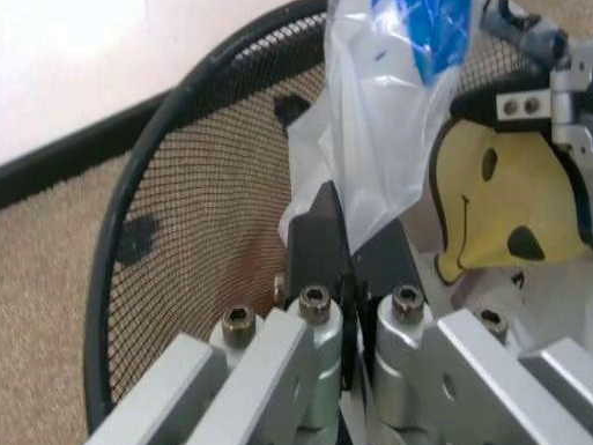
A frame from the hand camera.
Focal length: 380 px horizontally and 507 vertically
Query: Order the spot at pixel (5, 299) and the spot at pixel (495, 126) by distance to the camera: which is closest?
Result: The spot at pixel (495, 126)
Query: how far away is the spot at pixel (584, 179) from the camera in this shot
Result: Approximately 157 mm
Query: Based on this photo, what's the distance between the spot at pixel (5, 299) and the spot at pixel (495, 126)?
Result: Approximately 525 mm
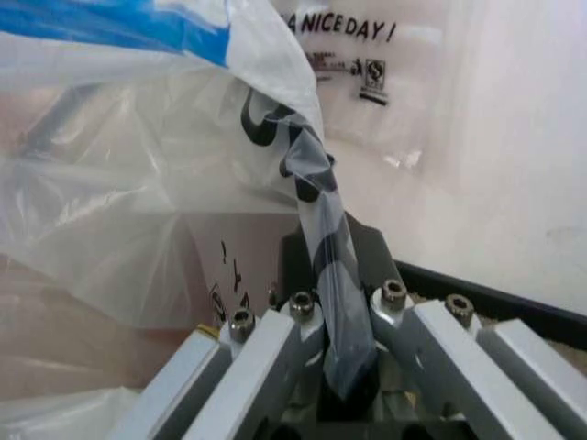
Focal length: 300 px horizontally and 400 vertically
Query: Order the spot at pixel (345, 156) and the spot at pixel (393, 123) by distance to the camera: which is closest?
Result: The spot at pixel (393, 123)
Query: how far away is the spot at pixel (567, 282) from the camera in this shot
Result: Approximately 419 mm
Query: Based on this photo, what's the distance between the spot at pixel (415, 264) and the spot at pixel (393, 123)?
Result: Approximately 217 mm
